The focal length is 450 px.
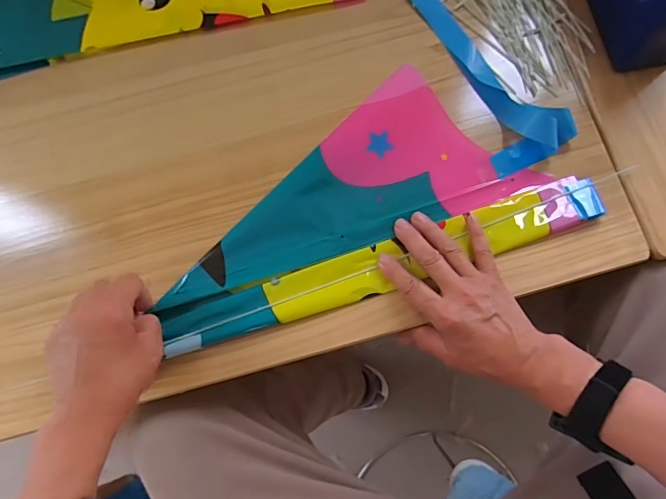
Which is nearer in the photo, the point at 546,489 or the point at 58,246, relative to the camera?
the point at 546,489

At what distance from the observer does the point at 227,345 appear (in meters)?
0.430

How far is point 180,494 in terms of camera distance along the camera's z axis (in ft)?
1.374

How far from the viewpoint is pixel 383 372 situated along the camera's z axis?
0.909 meters

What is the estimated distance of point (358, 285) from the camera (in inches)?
17.15

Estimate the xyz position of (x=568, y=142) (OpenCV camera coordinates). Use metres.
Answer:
(0.249, -0.113, 0.456)

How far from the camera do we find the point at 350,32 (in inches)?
20.01

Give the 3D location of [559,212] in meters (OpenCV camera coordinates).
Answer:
(0.225, -0.037, 0.429)

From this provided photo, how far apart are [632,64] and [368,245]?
340 mm

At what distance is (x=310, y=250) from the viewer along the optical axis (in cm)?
45.3

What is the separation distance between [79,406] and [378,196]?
30.5 centimetres

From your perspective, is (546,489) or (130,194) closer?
(546,489)

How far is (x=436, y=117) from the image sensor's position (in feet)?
1.490

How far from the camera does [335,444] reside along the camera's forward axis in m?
0.886

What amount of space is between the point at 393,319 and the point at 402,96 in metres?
0.222

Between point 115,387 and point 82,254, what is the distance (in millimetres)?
174

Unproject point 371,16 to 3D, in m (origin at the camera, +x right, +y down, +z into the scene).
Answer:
(0.046, -0.267, 0.513)

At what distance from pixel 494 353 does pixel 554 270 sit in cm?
11.9

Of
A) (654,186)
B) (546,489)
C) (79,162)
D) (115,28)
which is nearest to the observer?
(546,489)

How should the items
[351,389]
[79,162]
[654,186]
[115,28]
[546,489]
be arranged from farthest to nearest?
[351,389] → [115,28] → [79,162] → [654,186] → [546,489]

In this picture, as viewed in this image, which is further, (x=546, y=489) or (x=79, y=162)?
(x=79, y=162)

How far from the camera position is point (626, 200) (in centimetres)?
43.6

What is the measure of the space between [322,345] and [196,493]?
0.170 m
